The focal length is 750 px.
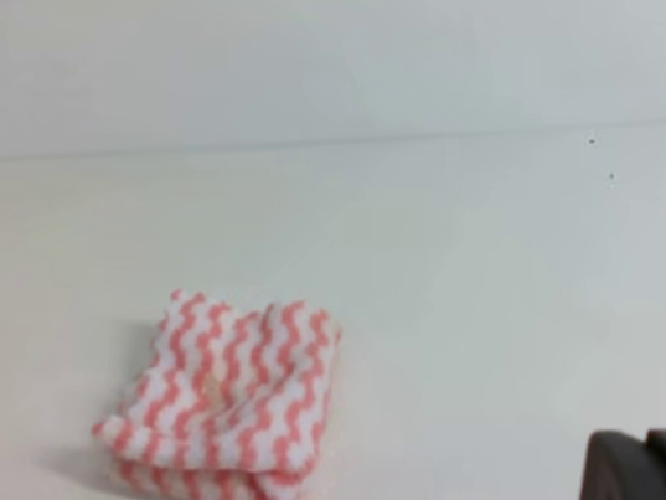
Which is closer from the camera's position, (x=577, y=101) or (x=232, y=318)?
(x=232, y=318)

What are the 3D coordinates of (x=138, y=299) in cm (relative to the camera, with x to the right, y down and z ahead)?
(-11.4, 2.9, 44.0)

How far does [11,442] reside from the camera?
13.79 inches

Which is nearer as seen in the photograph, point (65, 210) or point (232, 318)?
point (232, 318)

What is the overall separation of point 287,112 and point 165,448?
361 mm

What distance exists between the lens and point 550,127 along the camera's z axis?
61.6 centimetres

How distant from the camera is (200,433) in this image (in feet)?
1.018

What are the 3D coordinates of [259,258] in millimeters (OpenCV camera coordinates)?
(-46, 5, 477)

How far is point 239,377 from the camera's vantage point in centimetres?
34.0

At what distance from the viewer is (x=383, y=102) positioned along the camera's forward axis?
1.994 ft

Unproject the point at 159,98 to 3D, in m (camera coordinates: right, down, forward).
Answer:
(-0.135, -0.118, 0.597)

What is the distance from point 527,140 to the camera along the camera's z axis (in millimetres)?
600

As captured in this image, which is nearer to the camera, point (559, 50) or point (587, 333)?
point (587, 333)

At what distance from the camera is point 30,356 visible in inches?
15.76

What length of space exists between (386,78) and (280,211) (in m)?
0.148

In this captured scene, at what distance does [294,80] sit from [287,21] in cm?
4.4

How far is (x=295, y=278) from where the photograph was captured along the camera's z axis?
45.7 centimetres

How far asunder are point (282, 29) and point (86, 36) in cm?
14.4

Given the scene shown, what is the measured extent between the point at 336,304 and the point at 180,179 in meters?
0.197

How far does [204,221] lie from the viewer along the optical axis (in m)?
0.518

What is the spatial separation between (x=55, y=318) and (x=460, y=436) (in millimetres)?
236
